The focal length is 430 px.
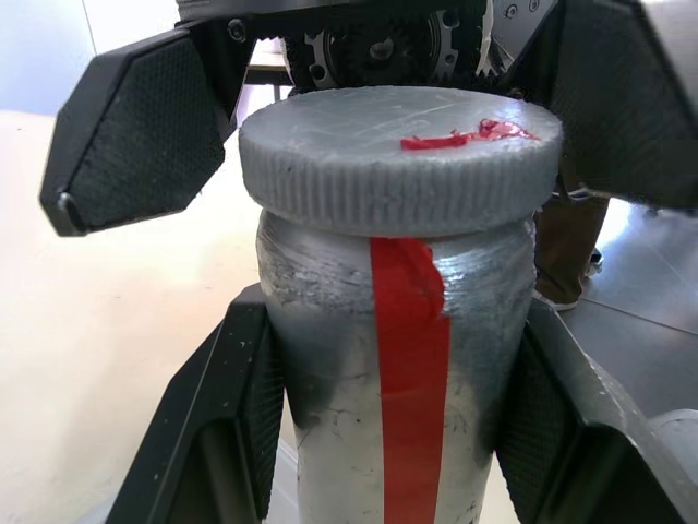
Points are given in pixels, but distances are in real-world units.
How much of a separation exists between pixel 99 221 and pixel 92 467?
0.186 meters

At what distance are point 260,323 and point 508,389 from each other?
4.4cm

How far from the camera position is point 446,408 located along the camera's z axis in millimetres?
66

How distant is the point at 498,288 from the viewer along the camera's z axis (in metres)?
0.061

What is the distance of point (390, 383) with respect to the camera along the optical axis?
6.3 cm

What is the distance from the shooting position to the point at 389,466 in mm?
72

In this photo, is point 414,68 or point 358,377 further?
point 414,68

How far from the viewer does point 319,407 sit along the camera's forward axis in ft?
0.235

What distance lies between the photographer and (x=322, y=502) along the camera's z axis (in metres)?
0.083

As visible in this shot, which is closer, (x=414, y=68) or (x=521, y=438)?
(x=521, y=438)

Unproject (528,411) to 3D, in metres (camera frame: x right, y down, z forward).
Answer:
(0.028, 0.023, 0.067)

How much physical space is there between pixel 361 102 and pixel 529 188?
1.33 inches

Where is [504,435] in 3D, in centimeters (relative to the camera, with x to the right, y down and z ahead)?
(2.7, 3.0, 7.5)

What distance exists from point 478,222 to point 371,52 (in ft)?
0.220

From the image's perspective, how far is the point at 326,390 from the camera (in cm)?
6.8

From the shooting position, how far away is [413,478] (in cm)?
7.3
